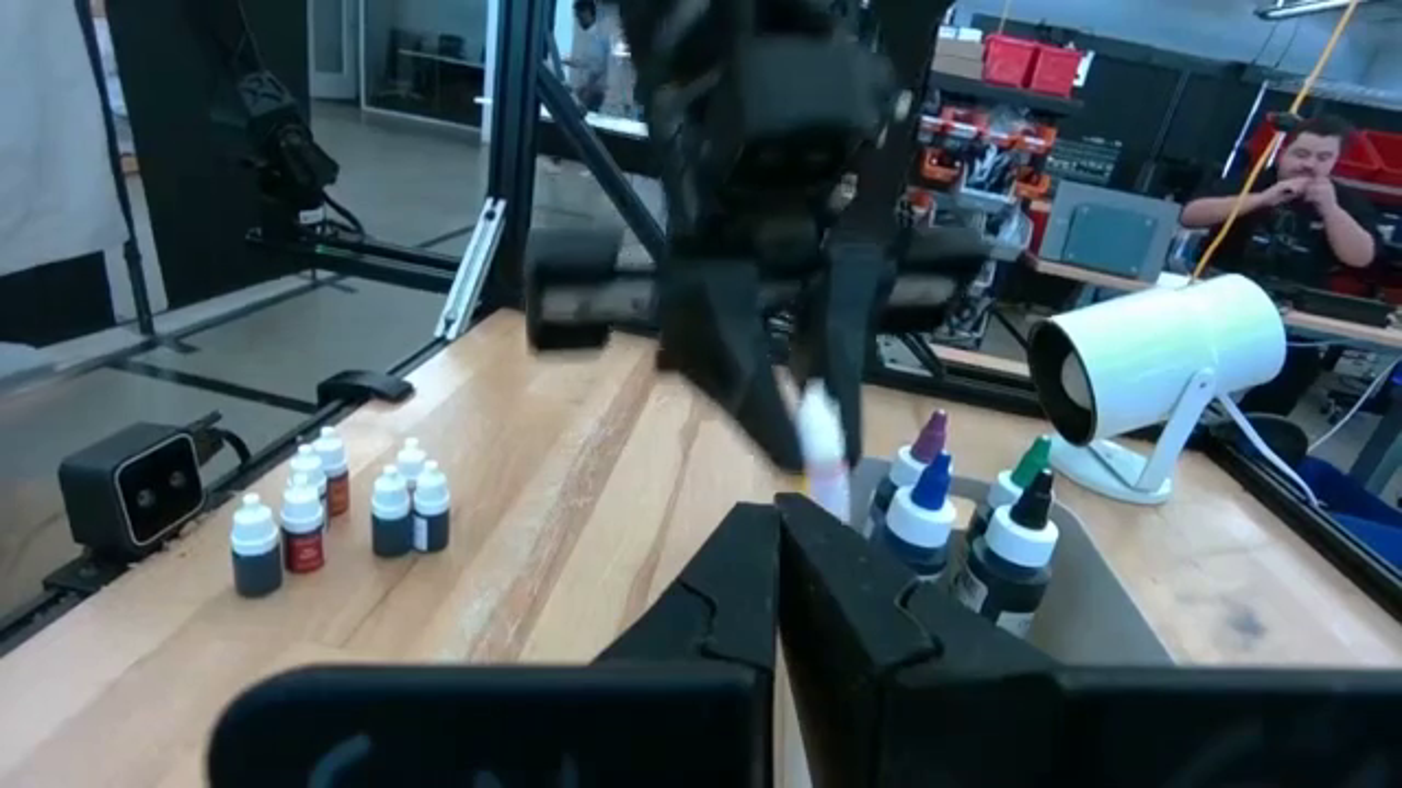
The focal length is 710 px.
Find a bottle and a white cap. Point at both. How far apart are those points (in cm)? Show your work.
Bottle: pixel (1004, 576), depth ≈ 30.6 cm
White cap: pixel (255, 528), depth ≈ 31.1 cm
Gap across the image ≈ 32.8 cm
Depth gap = 31.1 − 30.6 = 0.5 cm
Straight-line distance = √(gap across the image² + depth gap²) = √(32.8² + 0.5²) = 32.8 cm
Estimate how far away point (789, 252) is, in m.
0.273
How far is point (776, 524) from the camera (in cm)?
9.2
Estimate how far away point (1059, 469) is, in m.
0.598
